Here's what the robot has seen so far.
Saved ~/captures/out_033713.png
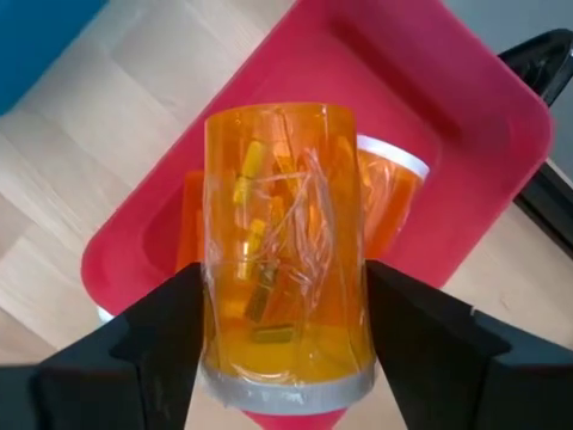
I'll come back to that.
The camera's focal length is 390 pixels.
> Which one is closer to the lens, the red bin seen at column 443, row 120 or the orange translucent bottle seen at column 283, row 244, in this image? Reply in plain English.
In the comparison between the red bin seen at column 443, row 120 and the orange translucent bottle seen at column 283, row 244, the closer to the camera is the orange translucent bottle.
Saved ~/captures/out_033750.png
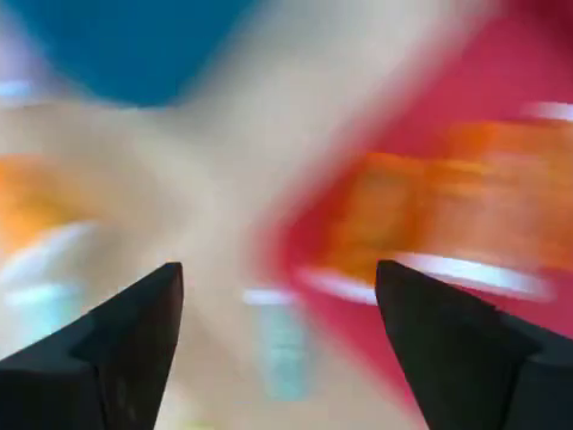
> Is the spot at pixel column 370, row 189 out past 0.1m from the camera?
yes
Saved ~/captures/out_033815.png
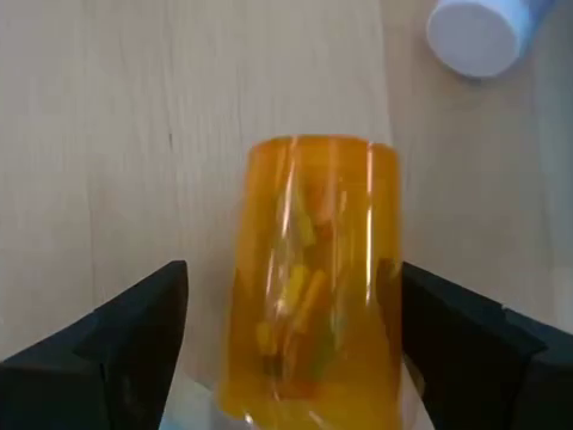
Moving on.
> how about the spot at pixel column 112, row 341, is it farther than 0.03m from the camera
yes
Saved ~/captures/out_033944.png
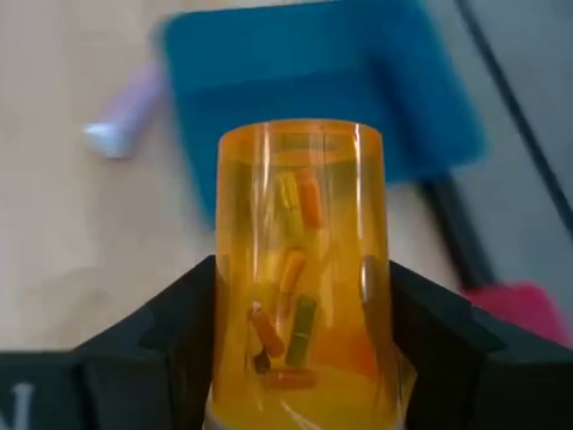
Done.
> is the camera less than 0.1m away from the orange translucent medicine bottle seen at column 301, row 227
yes
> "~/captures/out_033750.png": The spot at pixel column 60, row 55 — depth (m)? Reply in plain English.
The spot at pixel column 60, row 55 sits 0.226m from the camera.
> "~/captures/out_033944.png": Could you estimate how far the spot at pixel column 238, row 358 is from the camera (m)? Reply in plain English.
The distance between the lens and the spot at pixel column 238, row 358 is 0.076m.
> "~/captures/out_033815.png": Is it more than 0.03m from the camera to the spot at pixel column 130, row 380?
yes
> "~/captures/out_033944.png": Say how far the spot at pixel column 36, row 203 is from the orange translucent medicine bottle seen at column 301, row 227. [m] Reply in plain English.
The spot at pixel column 36, row 203 and the orange translucent medicine bottle seen at column 301, row 227 are 0.216m apart.
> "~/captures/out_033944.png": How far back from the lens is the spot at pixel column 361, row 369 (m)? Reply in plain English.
Along the camera's viewing axis, the spot at pixel column 361, row 369 is 0.076m out.
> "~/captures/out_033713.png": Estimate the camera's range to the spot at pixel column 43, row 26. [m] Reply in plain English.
The spot at pixel column 43, row 26 appears at a camera distance of 0.164m.
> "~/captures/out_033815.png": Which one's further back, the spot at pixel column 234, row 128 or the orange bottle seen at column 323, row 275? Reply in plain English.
Seen from the camera, of the spot at pixel column 234, row 128 and the orange bottle seen at column 323, row 275 the further one is the spot at pixel column 234, row 128.
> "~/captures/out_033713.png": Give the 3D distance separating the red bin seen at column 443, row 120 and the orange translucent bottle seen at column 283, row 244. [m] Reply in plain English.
The distance separating the red bin seen at column 443, row 120 and the orange translucent bottle seen at column 283, row 244 is roughly 0.181m.
